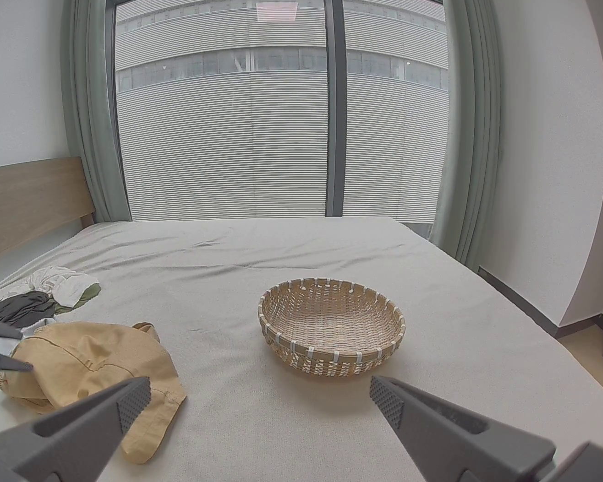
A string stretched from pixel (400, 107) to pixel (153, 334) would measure 1618 mm.
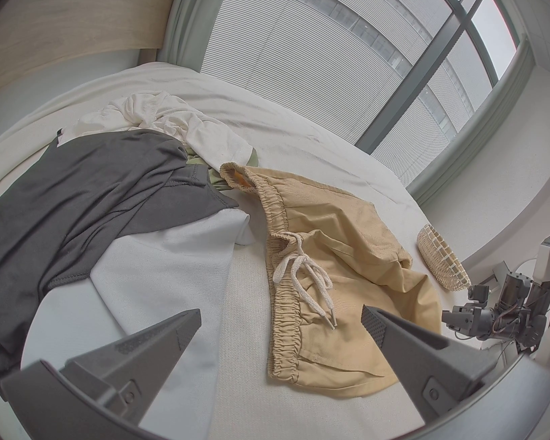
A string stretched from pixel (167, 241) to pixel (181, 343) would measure 111 mm.
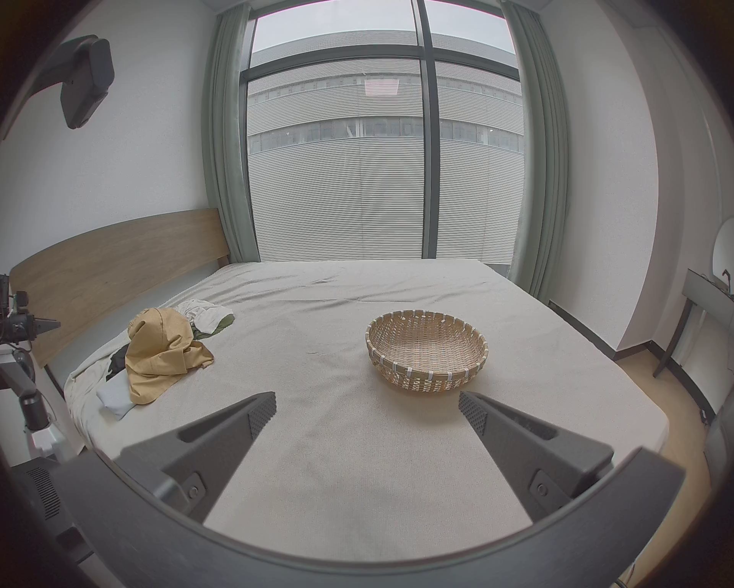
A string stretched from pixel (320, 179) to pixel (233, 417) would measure 1558 mm.
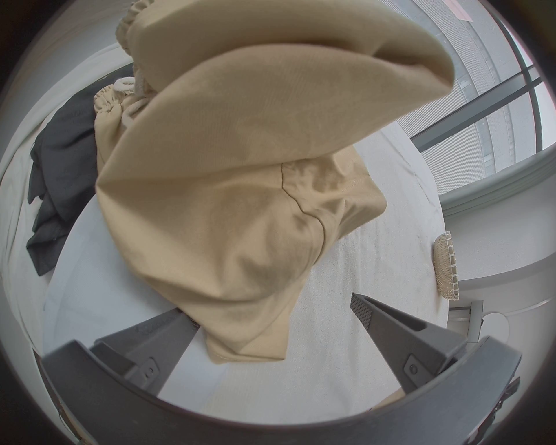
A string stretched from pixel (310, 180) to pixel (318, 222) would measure 46 mm.
